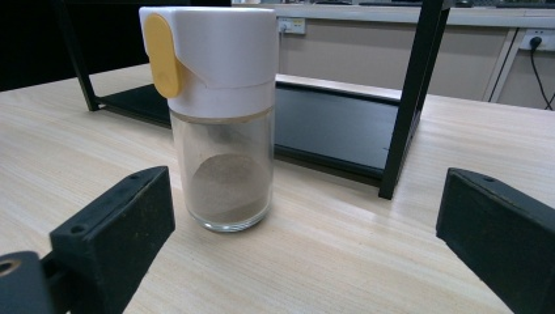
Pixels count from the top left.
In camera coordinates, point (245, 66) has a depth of 148 mm.
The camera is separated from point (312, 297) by 160 mm.
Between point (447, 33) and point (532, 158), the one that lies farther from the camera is point (447, 33).
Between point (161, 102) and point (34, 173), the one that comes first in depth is point (34, 173).
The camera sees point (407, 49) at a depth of 1316 mm.
